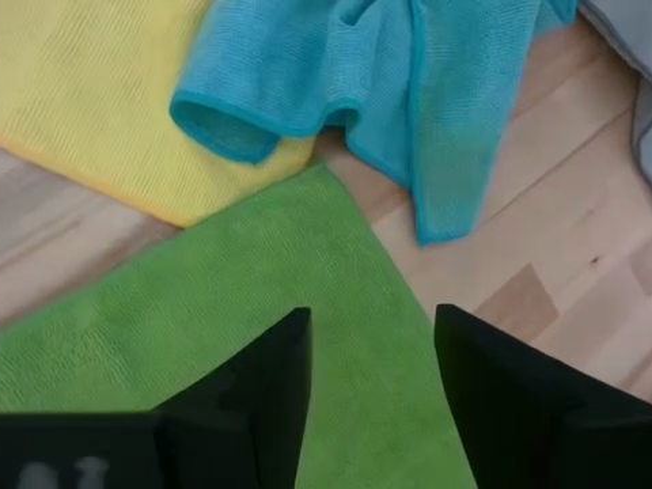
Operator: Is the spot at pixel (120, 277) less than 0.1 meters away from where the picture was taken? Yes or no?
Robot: No.
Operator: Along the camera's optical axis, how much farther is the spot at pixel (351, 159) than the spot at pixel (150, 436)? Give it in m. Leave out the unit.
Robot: 0.234
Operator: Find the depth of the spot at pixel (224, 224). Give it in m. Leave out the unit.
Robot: 0.244
